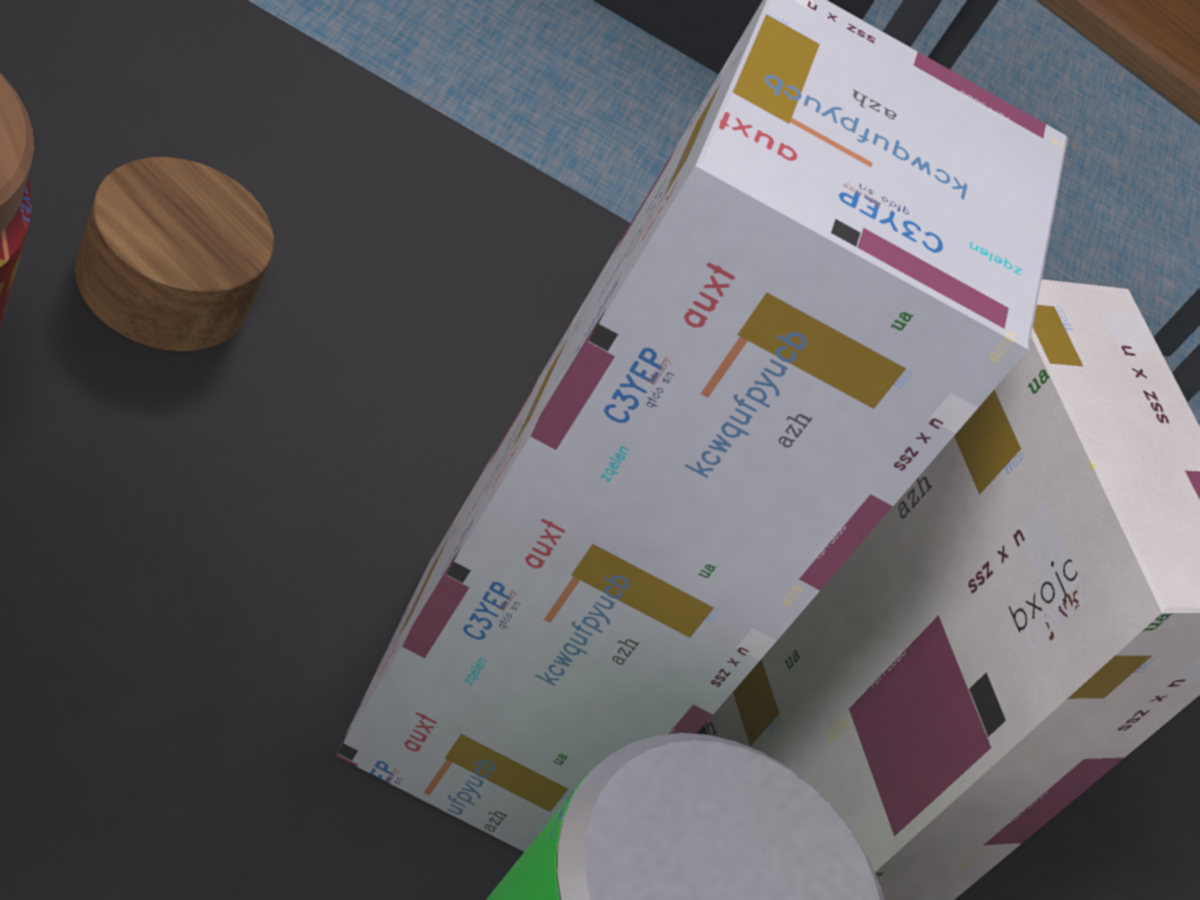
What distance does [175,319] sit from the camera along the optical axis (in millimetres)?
544

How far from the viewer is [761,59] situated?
14.59 inches

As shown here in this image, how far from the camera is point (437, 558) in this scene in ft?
1.673

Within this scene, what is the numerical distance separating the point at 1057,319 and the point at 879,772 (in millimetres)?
120

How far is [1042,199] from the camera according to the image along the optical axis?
0.380 m

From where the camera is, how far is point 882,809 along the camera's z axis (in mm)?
471

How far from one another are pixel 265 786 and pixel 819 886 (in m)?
0.156

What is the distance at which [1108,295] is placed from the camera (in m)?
0.451

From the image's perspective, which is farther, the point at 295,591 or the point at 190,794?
the point at 295,591

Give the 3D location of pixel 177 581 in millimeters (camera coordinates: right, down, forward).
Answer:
(-111, 35, 508)

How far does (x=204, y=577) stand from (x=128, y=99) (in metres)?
0.181

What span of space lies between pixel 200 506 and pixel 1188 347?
5.849 ft

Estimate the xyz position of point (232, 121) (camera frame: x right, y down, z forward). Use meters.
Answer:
(-0.119, -0.106, 0.624)

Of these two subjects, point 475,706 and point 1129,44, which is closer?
point 475,706

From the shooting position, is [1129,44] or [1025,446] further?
[1129,44]

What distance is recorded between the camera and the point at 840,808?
48.7 cm

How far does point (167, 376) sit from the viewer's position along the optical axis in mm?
548
